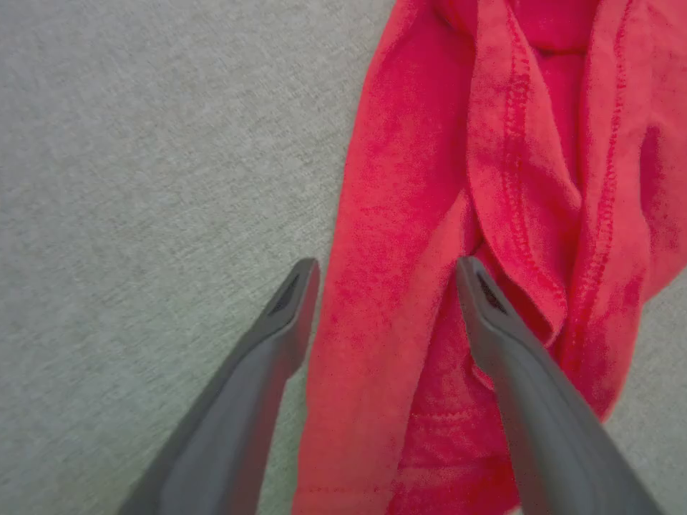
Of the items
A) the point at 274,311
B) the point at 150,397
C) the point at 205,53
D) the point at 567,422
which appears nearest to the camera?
the point at 567,422

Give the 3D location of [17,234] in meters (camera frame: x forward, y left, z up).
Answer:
(0.115, 0.105, 0.008)

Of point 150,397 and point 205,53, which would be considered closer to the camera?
point 150,397

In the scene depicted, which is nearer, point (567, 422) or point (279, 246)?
point (567, 422)

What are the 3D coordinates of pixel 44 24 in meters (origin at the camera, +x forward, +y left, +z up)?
(0.137, 0.119, 0.093)

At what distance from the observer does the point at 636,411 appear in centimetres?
11.7

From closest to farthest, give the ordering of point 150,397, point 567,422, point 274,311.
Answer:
point 567,422 → point 274,311 → point 150,397

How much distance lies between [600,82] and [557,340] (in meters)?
0.094

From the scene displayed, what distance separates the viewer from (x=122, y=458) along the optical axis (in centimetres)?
10.4

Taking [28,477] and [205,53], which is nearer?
[28,477]

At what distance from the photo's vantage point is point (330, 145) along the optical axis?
0.126 meters

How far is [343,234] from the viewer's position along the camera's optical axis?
118mm

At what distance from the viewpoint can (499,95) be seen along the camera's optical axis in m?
0.111

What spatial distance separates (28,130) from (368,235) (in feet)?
0.410

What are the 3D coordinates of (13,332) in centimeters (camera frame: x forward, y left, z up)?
(10.9, 9.9, -2.3)

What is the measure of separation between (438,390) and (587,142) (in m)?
0.099

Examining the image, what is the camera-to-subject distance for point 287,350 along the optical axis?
81 millimetres

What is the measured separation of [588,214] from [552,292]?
0.028 m

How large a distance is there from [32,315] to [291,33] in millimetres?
133

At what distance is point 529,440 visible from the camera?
0.059m

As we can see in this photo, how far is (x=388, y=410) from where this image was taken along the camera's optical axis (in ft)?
0.336

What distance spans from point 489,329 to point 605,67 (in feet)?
0.371

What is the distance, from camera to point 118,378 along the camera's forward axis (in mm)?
107
